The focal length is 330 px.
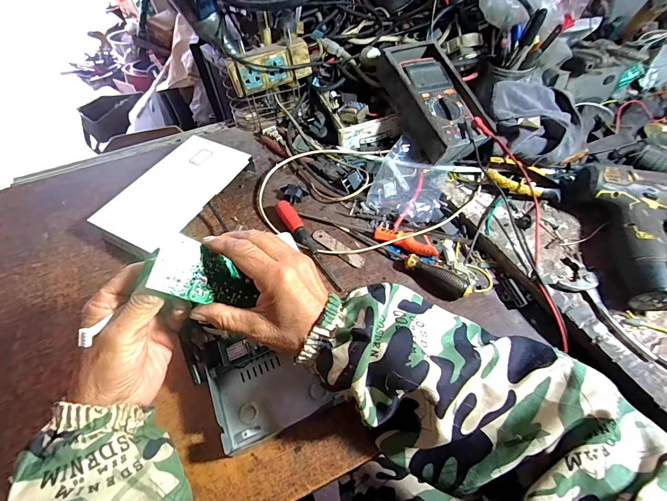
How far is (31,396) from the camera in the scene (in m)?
0.36

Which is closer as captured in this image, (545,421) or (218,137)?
(545,421)

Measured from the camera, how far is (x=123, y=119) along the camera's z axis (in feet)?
6.20

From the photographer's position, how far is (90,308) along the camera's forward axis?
0.28 metres

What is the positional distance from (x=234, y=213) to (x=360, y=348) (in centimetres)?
33.9

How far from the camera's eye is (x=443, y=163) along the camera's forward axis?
1.749ft

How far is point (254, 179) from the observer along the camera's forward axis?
1.842 ft

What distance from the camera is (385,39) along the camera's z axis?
2.184 ft

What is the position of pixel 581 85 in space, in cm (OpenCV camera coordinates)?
(48.0, -31.9, 63.6)

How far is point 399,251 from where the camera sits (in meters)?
0.47

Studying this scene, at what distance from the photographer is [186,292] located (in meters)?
0.29

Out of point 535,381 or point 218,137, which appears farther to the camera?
point 218,137

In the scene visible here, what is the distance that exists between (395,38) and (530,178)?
1.297ft

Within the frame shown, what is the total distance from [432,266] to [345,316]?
18.9 cm

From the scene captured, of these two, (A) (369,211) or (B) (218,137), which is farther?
(B) (218,137)

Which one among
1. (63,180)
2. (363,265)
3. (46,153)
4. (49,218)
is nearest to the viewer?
(363,265)

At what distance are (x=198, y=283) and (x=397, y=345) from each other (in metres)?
0.18

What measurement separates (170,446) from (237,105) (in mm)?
570

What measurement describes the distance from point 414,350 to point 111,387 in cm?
24.5

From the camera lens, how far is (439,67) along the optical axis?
567 mm

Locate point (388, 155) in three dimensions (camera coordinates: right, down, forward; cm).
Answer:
(9.1, -15.9, 54.7)

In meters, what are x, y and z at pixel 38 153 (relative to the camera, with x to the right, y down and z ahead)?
(-1.918, -0.632, 2.136)

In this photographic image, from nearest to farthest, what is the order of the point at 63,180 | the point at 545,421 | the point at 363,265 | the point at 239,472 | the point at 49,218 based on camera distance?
the point at 545,421
the point at 239,472
the point at 363,265
the point at 49,218
the point at 63,180
